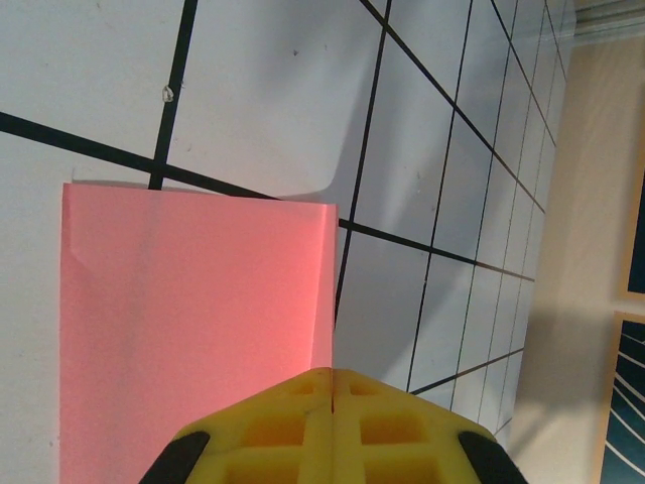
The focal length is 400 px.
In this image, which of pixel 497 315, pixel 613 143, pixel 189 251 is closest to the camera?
pixel 189 251

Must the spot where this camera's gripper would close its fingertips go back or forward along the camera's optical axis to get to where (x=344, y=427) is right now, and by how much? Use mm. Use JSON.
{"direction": "back", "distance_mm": 28}

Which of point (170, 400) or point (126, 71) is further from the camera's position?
point (170, 400)

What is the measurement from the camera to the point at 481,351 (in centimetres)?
40.1

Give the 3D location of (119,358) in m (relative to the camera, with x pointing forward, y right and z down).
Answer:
(0.111, -0.056, 0.032)

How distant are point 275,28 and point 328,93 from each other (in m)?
0.035

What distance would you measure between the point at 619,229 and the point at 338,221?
58.9cm

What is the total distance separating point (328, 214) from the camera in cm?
17.5

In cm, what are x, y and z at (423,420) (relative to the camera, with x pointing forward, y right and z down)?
(6.8, 1.8, 3.0)

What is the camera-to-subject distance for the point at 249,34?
0.431 ft

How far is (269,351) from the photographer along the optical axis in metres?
0.156

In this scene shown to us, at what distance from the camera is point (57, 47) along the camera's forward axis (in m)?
0.090

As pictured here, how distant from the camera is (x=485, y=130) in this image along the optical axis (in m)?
0.328

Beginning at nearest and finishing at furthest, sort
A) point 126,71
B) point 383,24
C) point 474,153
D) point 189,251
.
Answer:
point 126,71, point 189,251, point 383,24, point 474,153

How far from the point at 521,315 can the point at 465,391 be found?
0.696 ft

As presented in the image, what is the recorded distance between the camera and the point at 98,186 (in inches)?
3.97

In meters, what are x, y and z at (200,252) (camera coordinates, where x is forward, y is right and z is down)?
(0.127, -0.039, 0.003)

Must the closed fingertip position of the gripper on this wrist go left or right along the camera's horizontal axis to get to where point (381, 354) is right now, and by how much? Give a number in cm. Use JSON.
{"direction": "right", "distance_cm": 3.4}

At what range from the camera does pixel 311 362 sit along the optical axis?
17.7cm

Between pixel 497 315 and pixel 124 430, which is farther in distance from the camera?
pixel 497 315

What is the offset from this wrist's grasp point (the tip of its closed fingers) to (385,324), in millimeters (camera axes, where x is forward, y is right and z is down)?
(137, 36, 12)

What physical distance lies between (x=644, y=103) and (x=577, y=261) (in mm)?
252

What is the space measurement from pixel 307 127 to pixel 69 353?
11.2 cm

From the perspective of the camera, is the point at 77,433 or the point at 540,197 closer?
the point at 77,433

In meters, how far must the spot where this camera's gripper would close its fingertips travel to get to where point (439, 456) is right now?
0.039

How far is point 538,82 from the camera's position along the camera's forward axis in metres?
0.455

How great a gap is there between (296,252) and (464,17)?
216 mm
